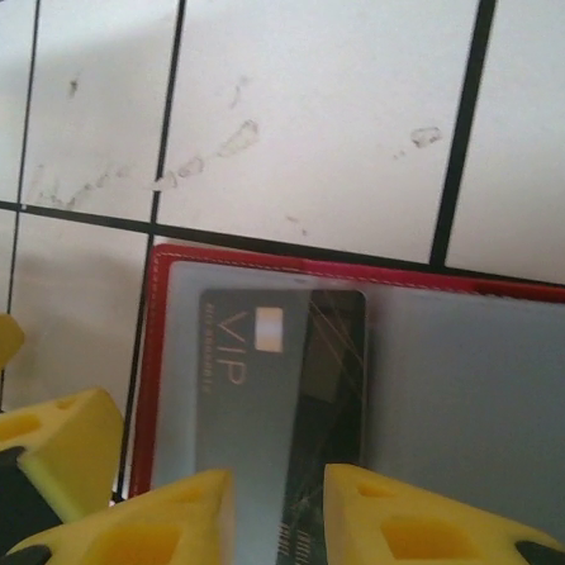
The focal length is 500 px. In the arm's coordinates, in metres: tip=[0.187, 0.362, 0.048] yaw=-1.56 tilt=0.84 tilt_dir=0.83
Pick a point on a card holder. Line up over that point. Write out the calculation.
Card holder: at (157, 380)
Spot straight below the gripper: (357, 463)
Error right in the image ≈ -0.077 m
Error up in the image ≈ 0.017 m
Image right, in the arm's axes = (cos(yaw), sin(yaw)) = (cos(-1.56), sin(-1.56)) = (0.011, -1.000)
Image up, in the arm's axes = (-sin(yaw), cos(yaw)) = (1.000, 0.011)
Move = error right × image right + error up × image up = -0.077 × (0.011, -1.000) + 0.017 × (1.000, 0.011) = (0.016, 0.077) m
Goal = tip + move = (0.187, 0.362) + (0.016, 0.077) = (0.203, 0.439) m
Distance to move = √(0.016² + 0.077²) = 0.079 m
Already lined up (within 0.02 m)? 0.079 ≥ 0.02, so no
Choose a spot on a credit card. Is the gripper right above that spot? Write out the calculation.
Credit card: at (295, 520)
Spot straight below the gripper: (357, 463)
Error right in the image ≈ -0.017 m
Error up in the image ≈ -0.016 m
Image right, in the arm's axes = (cos(yaw), sin(yaw)) = (cos(-1.56), sin(-1.56)) = (0.011, -1.000)
Image up, in the arm's axes = (-sin(yaw), cos(yaw)) = (1.000, 0.011)
Move = error right × image right + error up × image up = -0.017 × (0.011, -1.000) + (-0.016) × (1.000, 0.011) = (-0.016, 0.017) m
Goal = tip + move = (0.187, 0.362) + (-0.016, 0.017) = (0.171, 0.379) m
Distance to move = √((-0.016)² + 0.017²) = 0.023 m
Lined up (within 0.02 m)? 0.023 ≥ 0.02, so no
